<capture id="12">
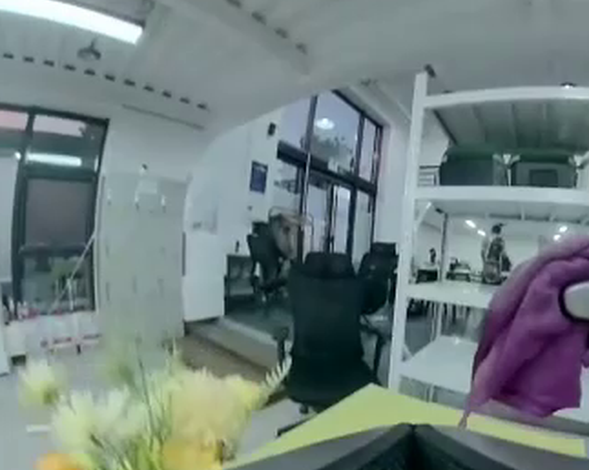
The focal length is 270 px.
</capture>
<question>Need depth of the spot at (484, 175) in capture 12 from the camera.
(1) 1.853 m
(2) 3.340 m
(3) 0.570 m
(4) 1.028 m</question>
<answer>(4) 1.028 m</answer>
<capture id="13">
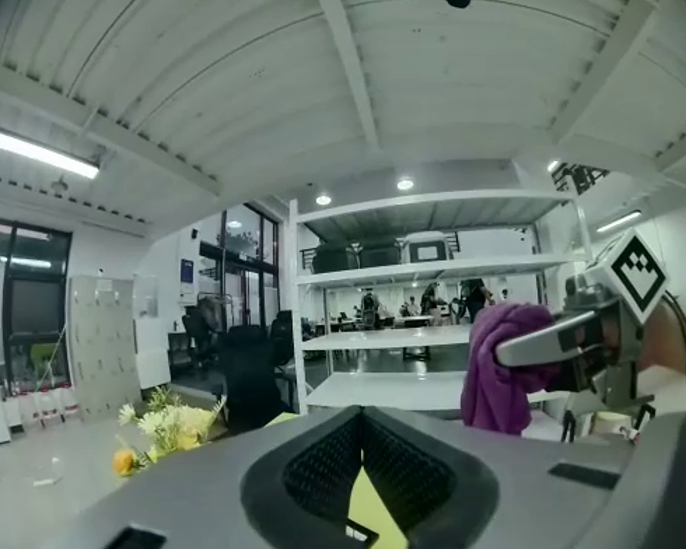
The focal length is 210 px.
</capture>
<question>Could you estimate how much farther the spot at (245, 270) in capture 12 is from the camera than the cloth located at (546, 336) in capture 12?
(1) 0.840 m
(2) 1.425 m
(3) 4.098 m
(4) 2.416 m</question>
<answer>(3) 4.098 m</answer>
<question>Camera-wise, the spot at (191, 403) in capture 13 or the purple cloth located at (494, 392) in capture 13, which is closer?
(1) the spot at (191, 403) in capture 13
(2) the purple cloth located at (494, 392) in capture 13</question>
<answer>(2) the purple cloth located at (494, 392) in capture 13</answer>
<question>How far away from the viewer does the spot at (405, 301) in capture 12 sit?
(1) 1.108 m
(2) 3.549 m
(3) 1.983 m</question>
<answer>(1) 1.108 m</answer>
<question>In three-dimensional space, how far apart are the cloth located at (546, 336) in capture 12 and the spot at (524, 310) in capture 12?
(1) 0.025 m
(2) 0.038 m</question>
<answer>(1) 0.025 m</answer>
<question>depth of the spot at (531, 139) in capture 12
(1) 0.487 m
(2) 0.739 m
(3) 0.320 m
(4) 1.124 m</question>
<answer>(4) 1.124 m</answer>
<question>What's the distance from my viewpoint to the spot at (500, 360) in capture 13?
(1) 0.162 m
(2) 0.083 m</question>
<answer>(1) 0.162 m</answer>
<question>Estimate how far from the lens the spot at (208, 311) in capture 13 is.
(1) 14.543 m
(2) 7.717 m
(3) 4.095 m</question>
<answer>(3) 4.095 m</answer>
